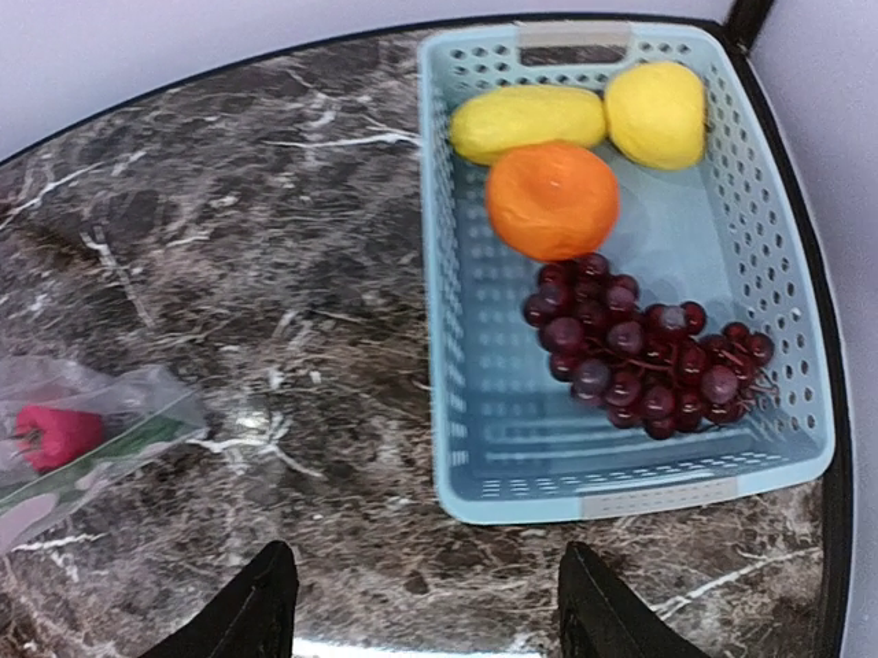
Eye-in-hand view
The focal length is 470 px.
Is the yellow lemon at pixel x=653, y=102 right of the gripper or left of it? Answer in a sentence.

Compared with the jaws, the yellow lemon at pixel x=653, y=102 is off to the right.

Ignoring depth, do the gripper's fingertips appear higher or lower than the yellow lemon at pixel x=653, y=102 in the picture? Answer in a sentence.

The gripper's fingertips are lower in the picture.

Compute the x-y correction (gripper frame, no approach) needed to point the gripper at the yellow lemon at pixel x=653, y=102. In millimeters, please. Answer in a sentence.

The alignment correction needed for the yellow lemon at pixel x=653, y=102 in gripper coordinates is 146 millimeters to the right and 110 millimeters up.

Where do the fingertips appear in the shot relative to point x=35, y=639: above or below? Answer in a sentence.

In the shot, the fingertips are above point x=35, y=639.

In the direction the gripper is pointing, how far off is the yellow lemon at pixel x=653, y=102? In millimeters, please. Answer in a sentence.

Depth-wise, along the approach, the yellow lemon at pixel x=653, y=102 lies in front of the fingers by 233 millimeters.

